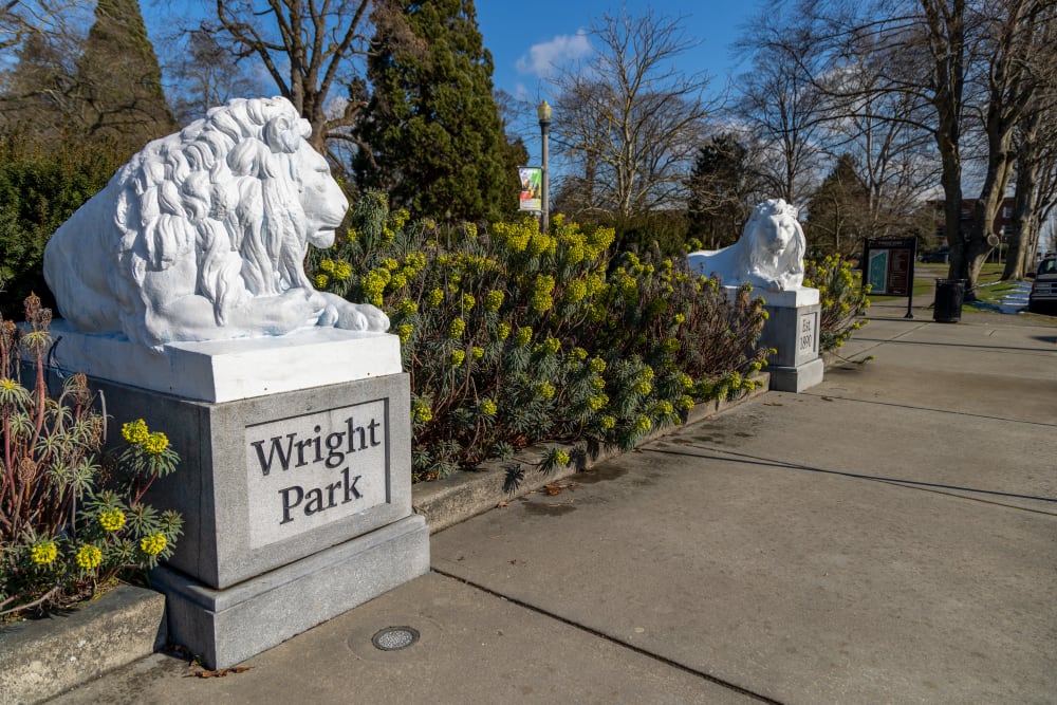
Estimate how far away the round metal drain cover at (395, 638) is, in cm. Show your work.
Endpoints: (371, 639), (419, 637)
Real size ~ 19.1 cm
Apparent size = sqrt((419 - 371)**2 + (639 - 637)**2) = 48 px
Focal length ~ 700 px
Depth = focal length * real size / apparent size = 700 * 19.1 / 48 = 278.5 cm
